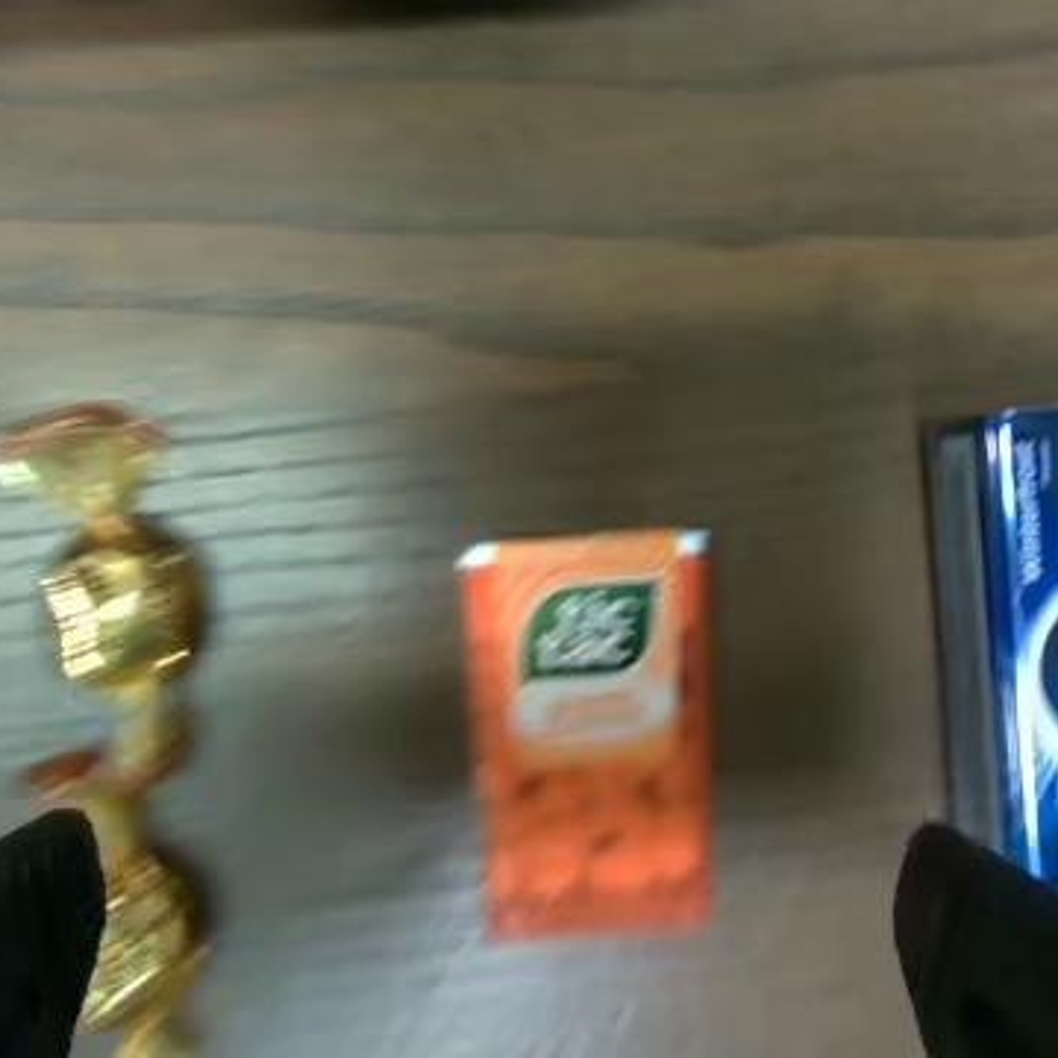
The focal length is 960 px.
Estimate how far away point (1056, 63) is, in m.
0.17
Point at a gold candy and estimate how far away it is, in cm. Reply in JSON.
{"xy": [124, 598], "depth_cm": 14.7}
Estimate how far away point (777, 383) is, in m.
0.17
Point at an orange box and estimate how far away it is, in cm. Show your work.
Position in the image: (580, 603)
Edges: (582, 539), (607, 930)
Span in the image = √((607 − 582)² + (930 − 539)²) = 392 px
Actual span ≈ 6.4 cm
Distance from the camera = focal length × actual span / span in the image = 960 × 6.4 / 392 = 15.7 cm
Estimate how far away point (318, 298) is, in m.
0.16
